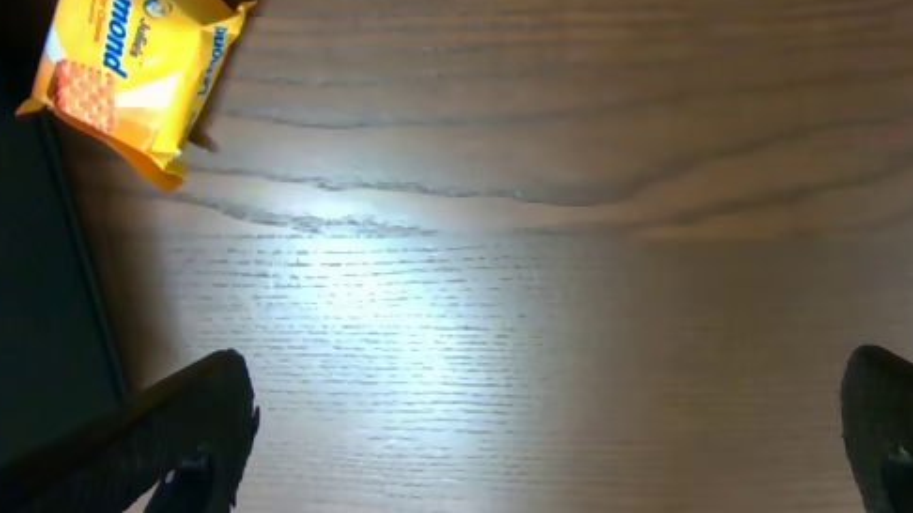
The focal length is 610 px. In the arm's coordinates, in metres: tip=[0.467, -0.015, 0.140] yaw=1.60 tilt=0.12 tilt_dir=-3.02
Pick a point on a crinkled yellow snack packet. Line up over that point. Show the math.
Crinkled yellow snack packet: at (143, 31)
Spot straight below the gripper: (543, 144)
Offset right in the image ~ -0.134 m
Offset up in the image ~ 0.044 m
Image right, in the arm's axes = (cos(yaw), sin(yaw)) = (cos(1.60), sin(1.60)) = (-0.029, 1.000)
Image up, in the arm's axes = (-sin(yaw), cos(yaw)) = (-1.000, -0.029)
Move = offset right * image right + offset up * image up = -0.134 * (-0.029, 1.000) + 0.044 * (-1.000, -0.029) = (-0.040, -0.135) m
New position = tip + move = (0.467, -0.015) + (-0.040, -0.135) = (0.427, -0.150) m
Distance to move = sqrt((-0.040)**2 + (-0.135)**2) = 0.141 m
Already lined up (within 0.02 m)? 0.141 >= 0.02, so no
